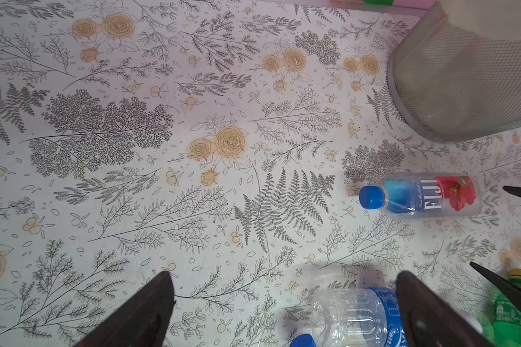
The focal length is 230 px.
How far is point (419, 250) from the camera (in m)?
0.352
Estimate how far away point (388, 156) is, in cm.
38.0
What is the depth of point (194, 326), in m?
0.263
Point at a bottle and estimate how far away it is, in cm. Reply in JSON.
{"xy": [415, 194], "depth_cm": 30.2}
